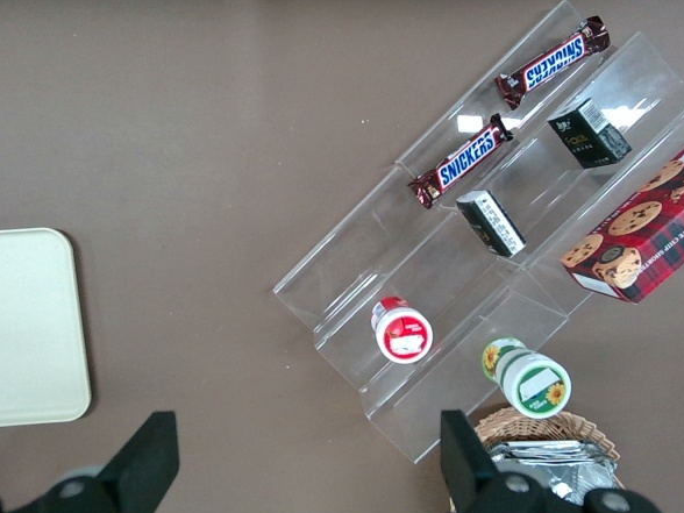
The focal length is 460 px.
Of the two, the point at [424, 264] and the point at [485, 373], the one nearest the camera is the point at [485, 373].
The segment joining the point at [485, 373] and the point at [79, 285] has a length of 505 mm.
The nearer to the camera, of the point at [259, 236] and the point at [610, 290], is the point at [610, 290].
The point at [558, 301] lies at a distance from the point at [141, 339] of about 514 mm.
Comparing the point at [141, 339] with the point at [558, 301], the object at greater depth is the point at [141, 339].
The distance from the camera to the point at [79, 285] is 590 mm.
